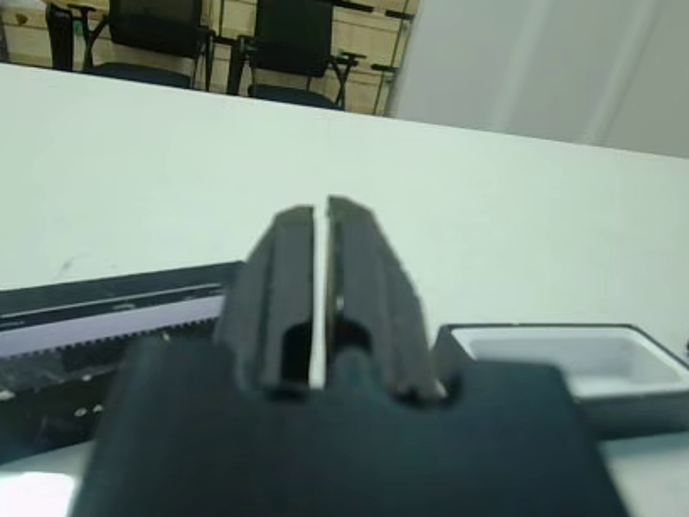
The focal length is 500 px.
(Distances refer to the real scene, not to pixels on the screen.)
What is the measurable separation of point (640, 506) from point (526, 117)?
3.008 metres

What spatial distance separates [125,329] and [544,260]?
297 mm

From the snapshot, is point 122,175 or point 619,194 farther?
point 619,194

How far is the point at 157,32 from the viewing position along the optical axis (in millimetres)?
2127

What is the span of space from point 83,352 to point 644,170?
0.763 m

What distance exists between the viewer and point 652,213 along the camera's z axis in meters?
0.532

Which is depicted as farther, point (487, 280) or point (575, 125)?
point (575, 125)

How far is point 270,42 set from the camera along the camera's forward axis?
7.397 ft

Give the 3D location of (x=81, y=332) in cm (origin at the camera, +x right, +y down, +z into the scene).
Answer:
(-8.4, 2.4, 15.4)

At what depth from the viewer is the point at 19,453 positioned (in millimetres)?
136

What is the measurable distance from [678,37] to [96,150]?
286.3 centimetres

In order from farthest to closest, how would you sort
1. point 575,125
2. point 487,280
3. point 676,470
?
point 575,125 > point 487,280 > point 676,470

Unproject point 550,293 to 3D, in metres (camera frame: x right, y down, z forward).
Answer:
(0.128, 0.022, 0.318)

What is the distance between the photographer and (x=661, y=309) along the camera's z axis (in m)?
0.331

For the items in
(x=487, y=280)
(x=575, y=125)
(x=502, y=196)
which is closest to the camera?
(x=487, y=280)

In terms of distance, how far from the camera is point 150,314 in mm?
169

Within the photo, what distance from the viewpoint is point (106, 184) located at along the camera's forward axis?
0.319 metres

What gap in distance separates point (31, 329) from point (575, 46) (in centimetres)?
312.0

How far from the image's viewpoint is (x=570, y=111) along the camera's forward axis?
2886 millimetres

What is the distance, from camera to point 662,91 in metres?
2.462

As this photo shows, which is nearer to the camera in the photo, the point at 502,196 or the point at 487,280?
the point at 487,280

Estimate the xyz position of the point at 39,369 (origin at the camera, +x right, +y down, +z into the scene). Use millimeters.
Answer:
(-87, 32, 137)

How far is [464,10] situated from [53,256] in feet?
9.182
